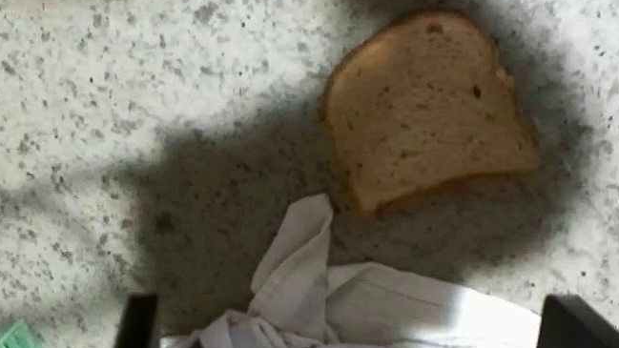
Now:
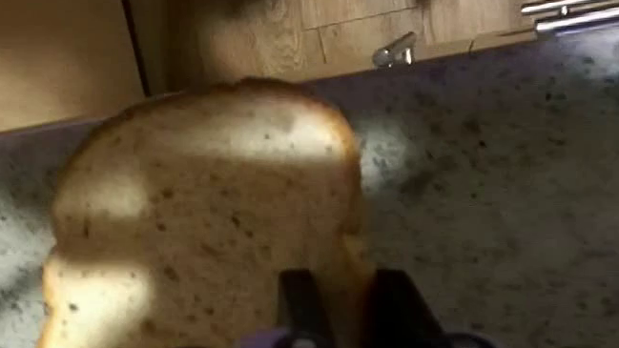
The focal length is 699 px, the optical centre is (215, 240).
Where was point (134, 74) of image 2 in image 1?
out of view
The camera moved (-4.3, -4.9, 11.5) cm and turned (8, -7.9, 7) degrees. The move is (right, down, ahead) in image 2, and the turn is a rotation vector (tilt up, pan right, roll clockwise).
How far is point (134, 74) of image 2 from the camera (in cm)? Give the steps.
Same point in image 1: out of view, so can't triangulate
Depth by eye ≈ 116.2 cm
